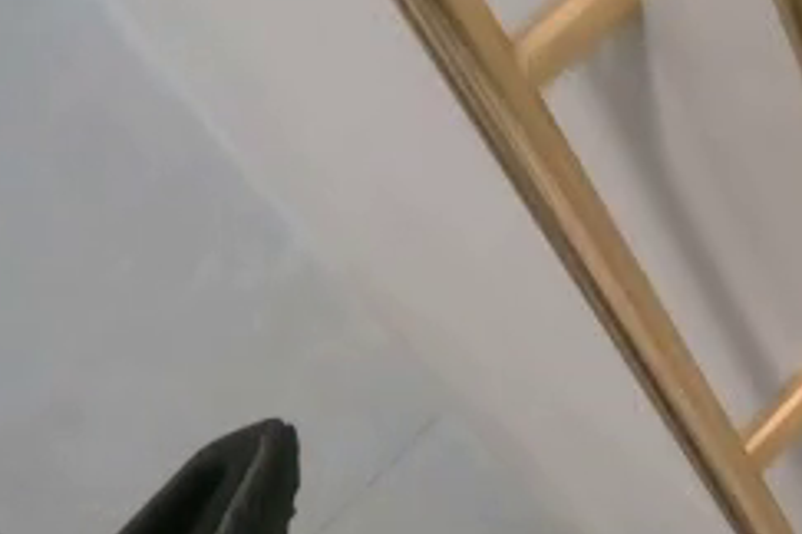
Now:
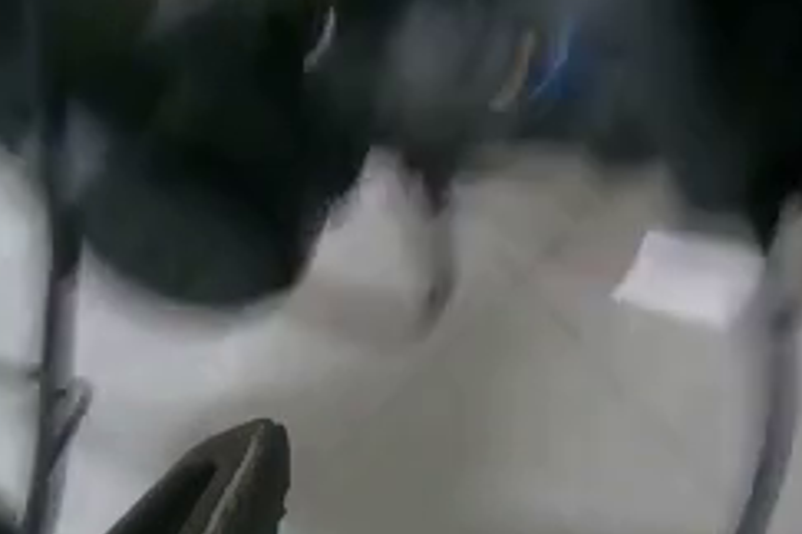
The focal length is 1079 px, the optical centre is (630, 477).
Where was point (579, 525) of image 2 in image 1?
out of view
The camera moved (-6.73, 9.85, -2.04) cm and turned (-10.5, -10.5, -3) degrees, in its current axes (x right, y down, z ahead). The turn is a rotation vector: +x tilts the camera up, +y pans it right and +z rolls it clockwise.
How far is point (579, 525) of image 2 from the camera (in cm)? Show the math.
In image 1: out of view, so can't triangulate
Depth by eye ≈ 76.1 cm
